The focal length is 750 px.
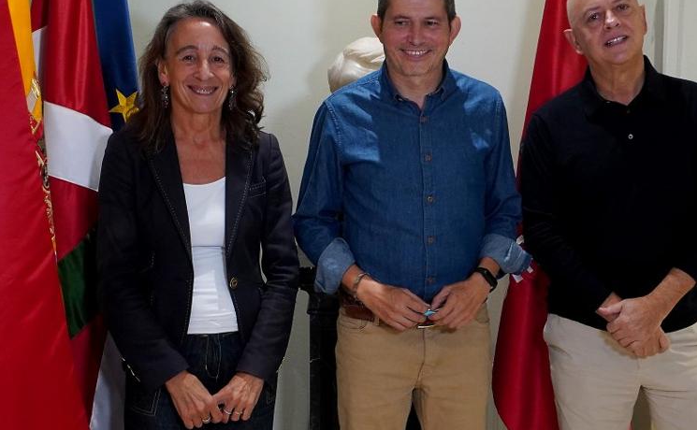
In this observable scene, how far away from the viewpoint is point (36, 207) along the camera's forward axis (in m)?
1.72

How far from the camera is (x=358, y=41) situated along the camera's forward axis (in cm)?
220

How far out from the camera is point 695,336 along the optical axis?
77.3 inches

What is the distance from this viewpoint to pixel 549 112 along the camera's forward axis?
1.98 meters

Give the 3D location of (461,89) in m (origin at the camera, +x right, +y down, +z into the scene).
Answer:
(0.29, -0.32, 1.89)

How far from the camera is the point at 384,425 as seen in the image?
76.1 inches

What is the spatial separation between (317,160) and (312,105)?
0.79 metres

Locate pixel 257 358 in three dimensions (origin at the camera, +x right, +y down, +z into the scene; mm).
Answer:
(-204, 321, 1714)

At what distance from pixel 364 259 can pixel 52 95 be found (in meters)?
0.92

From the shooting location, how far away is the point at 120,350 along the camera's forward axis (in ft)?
5.54

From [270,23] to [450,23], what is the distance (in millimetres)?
928

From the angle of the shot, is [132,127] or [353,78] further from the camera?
[353,78]

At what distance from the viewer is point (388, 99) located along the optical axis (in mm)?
1865

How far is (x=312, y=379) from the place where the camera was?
7.33 ft

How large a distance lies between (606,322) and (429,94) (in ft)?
2.39

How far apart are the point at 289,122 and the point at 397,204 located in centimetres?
91

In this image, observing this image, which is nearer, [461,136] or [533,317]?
[461,136]

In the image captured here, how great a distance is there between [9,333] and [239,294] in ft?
1.67

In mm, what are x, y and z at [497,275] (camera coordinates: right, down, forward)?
(370, 149, 1892)

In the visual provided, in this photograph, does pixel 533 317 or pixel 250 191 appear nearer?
pixel 250 191

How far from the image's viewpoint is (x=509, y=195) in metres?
1.90
